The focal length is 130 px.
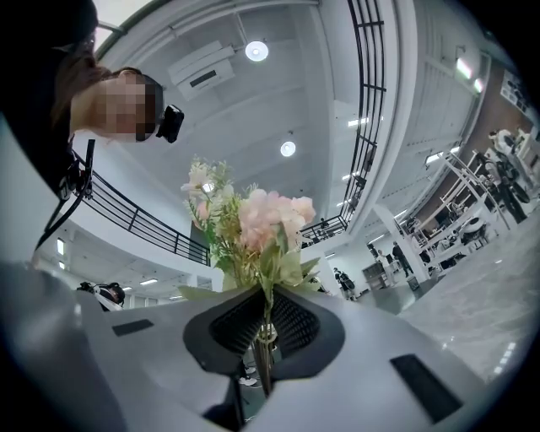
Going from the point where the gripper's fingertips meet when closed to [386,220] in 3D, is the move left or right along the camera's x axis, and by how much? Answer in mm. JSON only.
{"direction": "right", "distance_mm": 2847}

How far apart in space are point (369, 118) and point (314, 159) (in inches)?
103.86

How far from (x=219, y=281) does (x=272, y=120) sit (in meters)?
5.673

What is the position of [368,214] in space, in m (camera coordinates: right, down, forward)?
(2.883, -0.181, 3.239)

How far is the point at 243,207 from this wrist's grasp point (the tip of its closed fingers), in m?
0.068

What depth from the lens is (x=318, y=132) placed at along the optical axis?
361.4 centimetres

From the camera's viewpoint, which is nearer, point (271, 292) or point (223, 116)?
point (271, 292)

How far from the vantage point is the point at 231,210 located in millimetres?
118

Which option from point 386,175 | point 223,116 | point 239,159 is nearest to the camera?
point 386,175

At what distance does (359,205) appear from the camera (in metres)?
3.394

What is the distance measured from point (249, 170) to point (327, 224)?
393.4cm

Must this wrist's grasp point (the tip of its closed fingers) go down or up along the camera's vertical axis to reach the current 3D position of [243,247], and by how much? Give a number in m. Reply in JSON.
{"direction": "up", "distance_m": 0.028}

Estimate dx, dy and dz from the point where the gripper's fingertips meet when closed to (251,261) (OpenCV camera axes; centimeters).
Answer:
(-1.1, -1.6, 0.6)

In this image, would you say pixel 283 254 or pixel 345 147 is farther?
pixel 345 147

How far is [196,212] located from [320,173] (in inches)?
224.76

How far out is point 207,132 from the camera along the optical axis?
10.755 ft

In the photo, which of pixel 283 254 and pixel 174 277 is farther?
pixel 174 277

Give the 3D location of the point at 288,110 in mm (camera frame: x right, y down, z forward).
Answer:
(539, -3414, 3225)

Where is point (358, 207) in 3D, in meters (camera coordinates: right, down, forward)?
(2.702, -0.398, 3.491)

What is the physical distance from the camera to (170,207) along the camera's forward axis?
12.551 ft

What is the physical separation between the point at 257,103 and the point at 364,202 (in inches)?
167.27

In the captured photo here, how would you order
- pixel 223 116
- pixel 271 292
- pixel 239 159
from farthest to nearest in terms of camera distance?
pixel 239 159 > pixel 223 116 > pixel 271 292

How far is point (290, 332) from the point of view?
0.234ft

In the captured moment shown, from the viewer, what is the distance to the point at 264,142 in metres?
3.924

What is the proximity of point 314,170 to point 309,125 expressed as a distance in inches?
74.97

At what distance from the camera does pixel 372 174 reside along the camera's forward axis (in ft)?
7.961

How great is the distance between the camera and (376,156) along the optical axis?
6.844 feet
